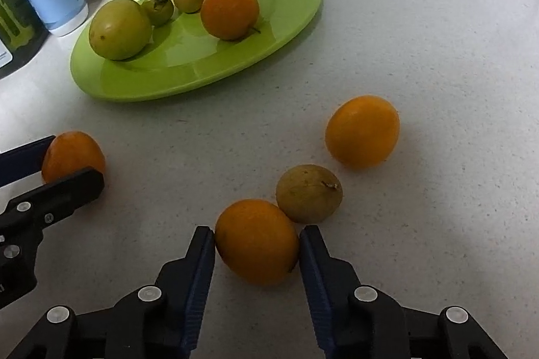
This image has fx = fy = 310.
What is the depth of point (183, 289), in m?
0.08
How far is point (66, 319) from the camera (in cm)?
6.0
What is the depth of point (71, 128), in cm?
20.9
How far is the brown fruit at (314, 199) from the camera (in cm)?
12.8
